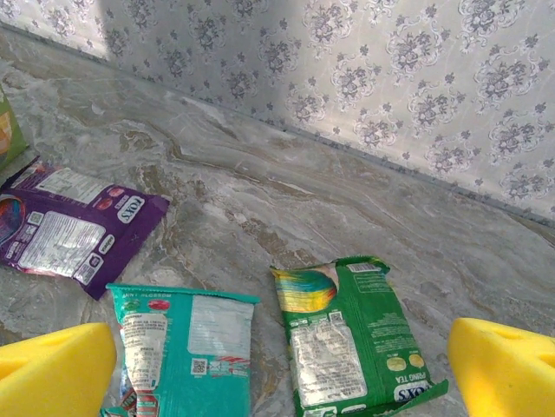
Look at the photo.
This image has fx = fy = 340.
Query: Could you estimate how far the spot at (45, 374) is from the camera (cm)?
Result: About 6.8 centimeters from the camera.
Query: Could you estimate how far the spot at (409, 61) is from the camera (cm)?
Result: About 43.6 centimeters from the camera.
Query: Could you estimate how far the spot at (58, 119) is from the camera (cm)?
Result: About 47.7 centimeters from the camera.
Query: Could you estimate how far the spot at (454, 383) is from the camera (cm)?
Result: About 32.4 centimeters from the camera.
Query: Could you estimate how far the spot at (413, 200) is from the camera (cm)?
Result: About 48.5 centimeters from the camera.
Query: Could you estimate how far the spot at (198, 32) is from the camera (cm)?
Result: About 51.1 centimeters from the camera.
